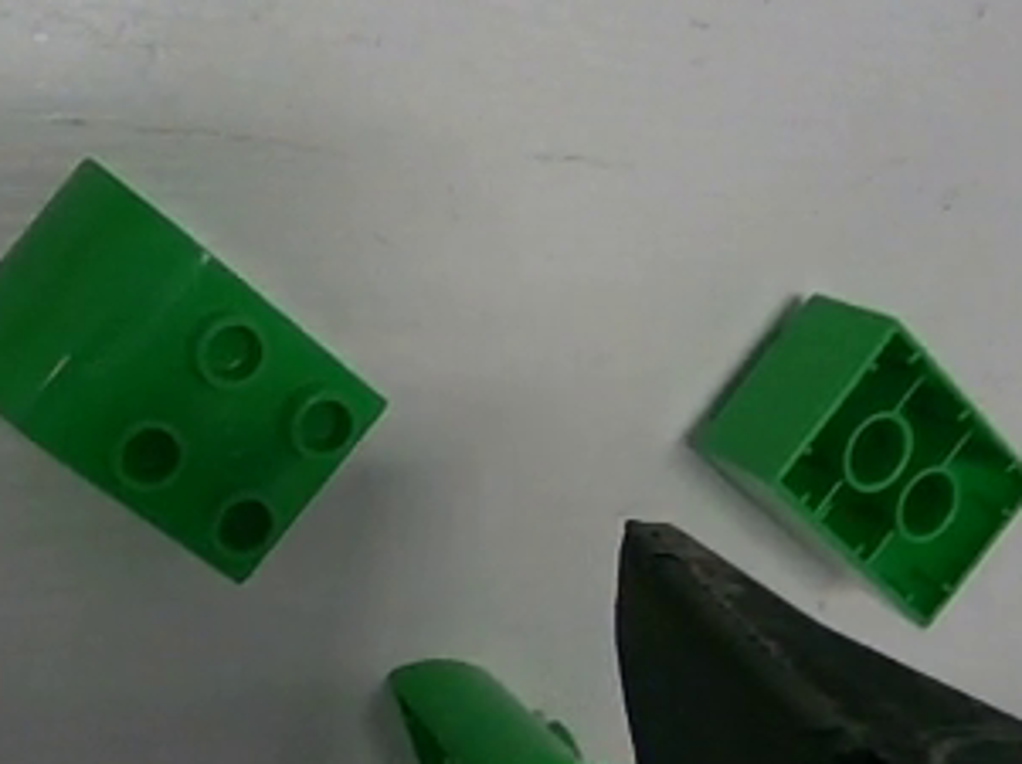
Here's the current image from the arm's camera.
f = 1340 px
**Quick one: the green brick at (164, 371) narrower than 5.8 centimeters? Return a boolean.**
true

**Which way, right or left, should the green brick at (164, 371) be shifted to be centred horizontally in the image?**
right

